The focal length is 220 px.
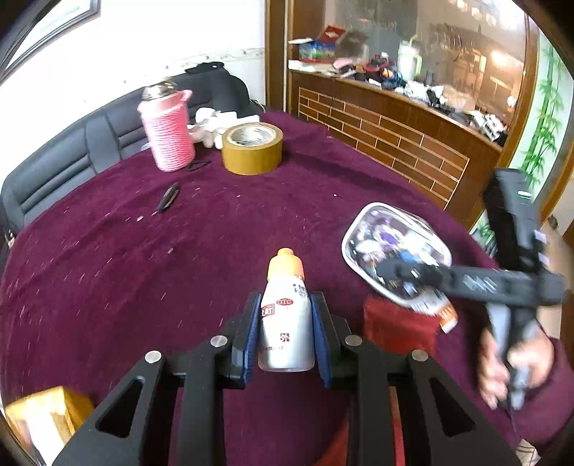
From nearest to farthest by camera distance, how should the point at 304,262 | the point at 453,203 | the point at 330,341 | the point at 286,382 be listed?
the point at 330,341 < the point at 286,382 < the point at 304,262 < the point at 453,203

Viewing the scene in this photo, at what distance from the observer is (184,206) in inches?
11.56

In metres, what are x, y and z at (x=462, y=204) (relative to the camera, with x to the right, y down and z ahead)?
(0.711, -0.150, 0.672)

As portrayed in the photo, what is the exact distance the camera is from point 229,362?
71mm

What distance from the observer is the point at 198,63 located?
1031mm

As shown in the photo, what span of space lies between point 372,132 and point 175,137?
811 millimetres

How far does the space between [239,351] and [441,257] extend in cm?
16.6

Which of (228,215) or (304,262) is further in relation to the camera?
(228,215)

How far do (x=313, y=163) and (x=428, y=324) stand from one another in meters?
0.303

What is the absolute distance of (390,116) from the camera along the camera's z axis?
70.5 cm

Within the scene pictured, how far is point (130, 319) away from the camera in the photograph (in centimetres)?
18.1

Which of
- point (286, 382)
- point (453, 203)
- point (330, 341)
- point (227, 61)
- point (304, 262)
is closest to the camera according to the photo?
point (330, 341)

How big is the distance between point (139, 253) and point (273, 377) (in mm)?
215

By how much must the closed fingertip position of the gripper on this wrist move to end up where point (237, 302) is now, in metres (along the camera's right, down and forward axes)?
(-0.047, 0.025, 0.074)

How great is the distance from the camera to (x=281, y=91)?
1.279m

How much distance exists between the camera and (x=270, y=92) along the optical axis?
4.236ft

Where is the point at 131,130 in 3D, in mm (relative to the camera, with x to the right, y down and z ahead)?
(-860, -616, 884)

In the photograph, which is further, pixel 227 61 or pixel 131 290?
pixel 227 61

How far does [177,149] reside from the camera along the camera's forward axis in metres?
0.329

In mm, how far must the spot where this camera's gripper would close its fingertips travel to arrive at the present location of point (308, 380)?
89

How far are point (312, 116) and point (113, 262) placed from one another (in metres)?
1.167

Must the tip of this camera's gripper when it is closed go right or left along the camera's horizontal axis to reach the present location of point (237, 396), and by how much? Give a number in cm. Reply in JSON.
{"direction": "left", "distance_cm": 4.0}

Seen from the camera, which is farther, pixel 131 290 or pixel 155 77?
pixel 155 77

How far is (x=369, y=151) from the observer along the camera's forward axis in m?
0.885

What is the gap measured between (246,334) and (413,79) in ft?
3.627

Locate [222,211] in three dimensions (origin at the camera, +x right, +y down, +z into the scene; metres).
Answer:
(-0.085, -0.040, 0.287)

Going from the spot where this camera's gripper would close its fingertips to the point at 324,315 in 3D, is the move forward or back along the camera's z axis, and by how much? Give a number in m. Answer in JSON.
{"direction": "back", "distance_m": 0.036}
